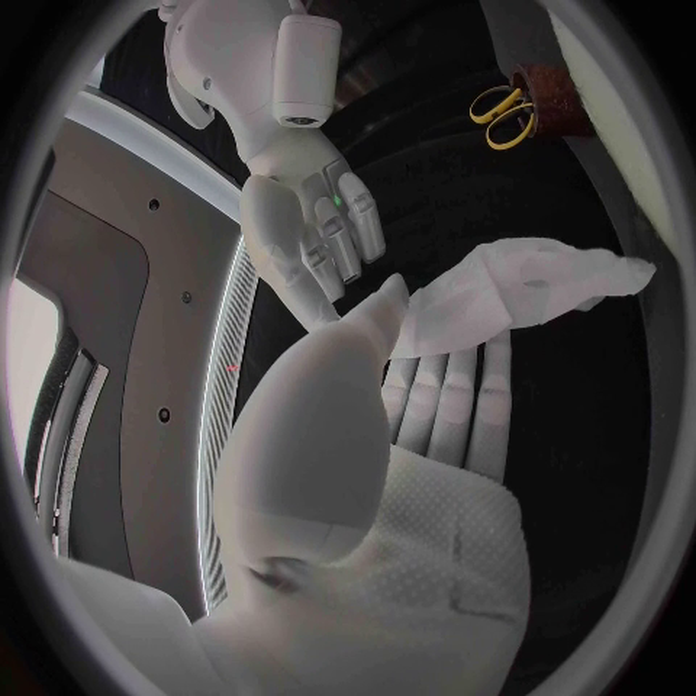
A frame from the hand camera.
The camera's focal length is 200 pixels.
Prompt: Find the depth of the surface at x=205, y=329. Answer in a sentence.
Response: In this image, the depth of the surface at x=205, y=329 is roughly 1052 millimetres.

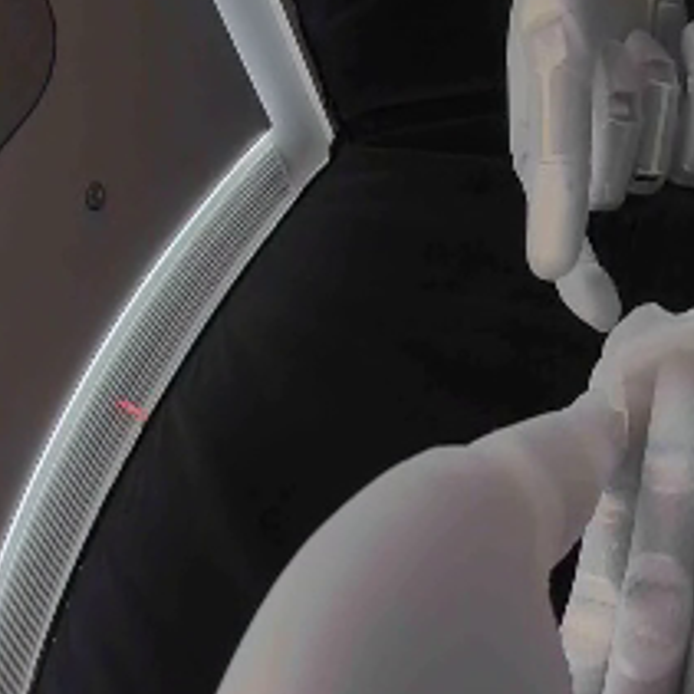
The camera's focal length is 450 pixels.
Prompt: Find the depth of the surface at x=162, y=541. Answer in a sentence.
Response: In this image, the depth of the surface at x=162, y=541 is roughly 1024 millimetres.

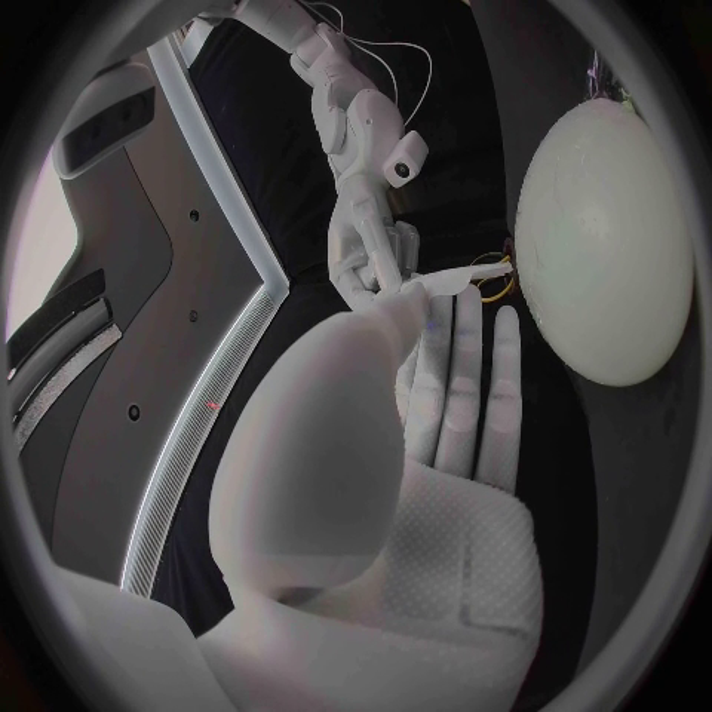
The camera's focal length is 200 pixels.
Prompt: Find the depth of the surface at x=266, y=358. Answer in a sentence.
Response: In this image, the depth of the surface at x=266, y=358 is roughly 1207 millimetres.

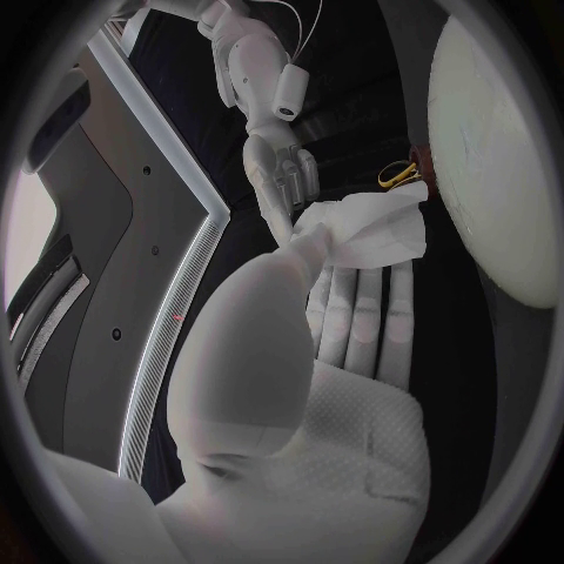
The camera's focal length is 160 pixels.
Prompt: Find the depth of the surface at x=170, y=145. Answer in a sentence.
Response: In this image, the depth of the surface at x=170, y=145 is roughly 982 millimetres.

